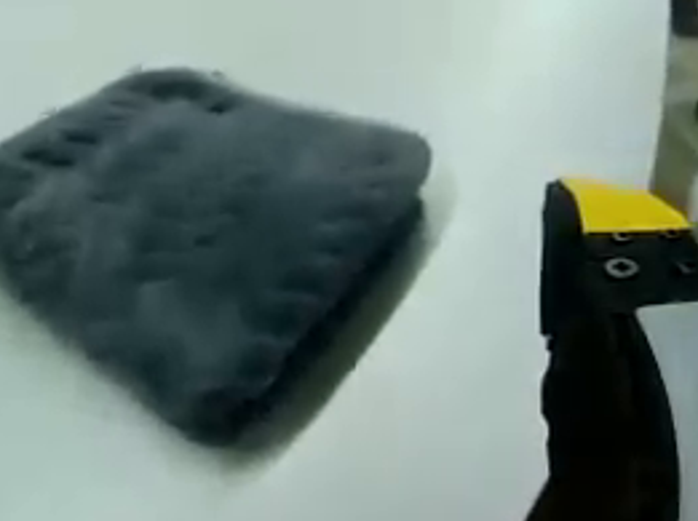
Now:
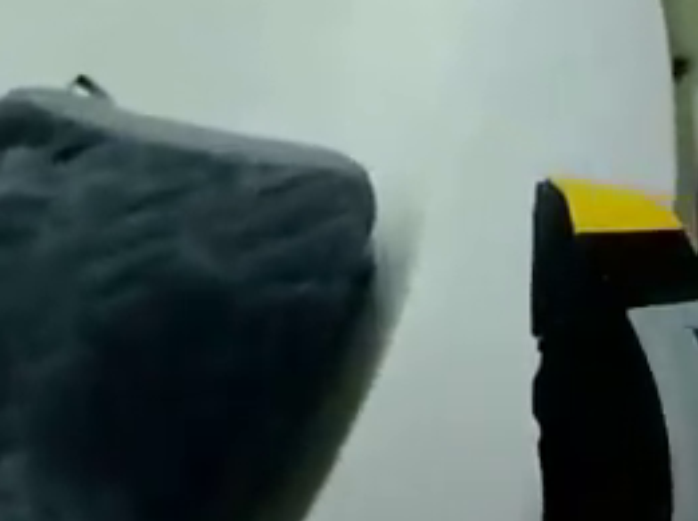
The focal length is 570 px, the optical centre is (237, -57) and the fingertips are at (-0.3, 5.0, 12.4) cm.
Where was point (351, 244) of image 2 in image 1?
[405, 183]
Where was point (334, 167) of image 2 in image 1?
[401, 135]
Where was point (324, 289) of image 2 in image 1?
[378, 211]
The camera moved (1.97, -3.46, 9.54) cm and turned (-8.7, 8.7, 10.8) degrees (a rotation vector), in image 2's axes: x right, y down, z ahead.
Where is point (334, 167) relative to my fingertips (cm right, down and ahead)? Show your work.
In image 1: (401, 135)
Lens distortion: significant, but it mostly cancels in the depth
Without the rotation = (401, 135) rotated by (8.7, -8.7, -10.8) degrees = (330, 15)
Parallax in y = 15 - 167 = -152 px
Pixels from centre = 15 - (-57) = 72 px
Depth = (focal length * move down - pixels from centre * move ahead) / parallax = (570 * (-3.46) - 72 * 9.54) / (-152) = (-1972.2 - 686.88) / (-152) = -2659.08 / (-152) = 17.5 cm
Right of the camera ~ 3.2 cm
Down from the camera ~ 7.4 cm
From the fingertips = (right, down, depth) - fingertips = (3.2, 7.4, 17.5) - (-0.3, 5.0, 12.4) = (3.5, 2.4, 5.1) cm
Between the fingers? no
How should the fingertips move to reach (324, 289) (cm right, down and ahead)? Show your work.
In image 1: (378, 211)
Lens distortion: too large to triangulate
Depth ~ 14.0 cm
Right of the camera ~ 2.5 cm
Down from the camera ~ 9.9 cm
From the fingertips = (right, down, depth) - fingertips = (2.5, 9.9, 14.0) - (-0.3, 5.0, 12.4) = (2.8, 4.9, 1.6) cm
Between the fingers? no
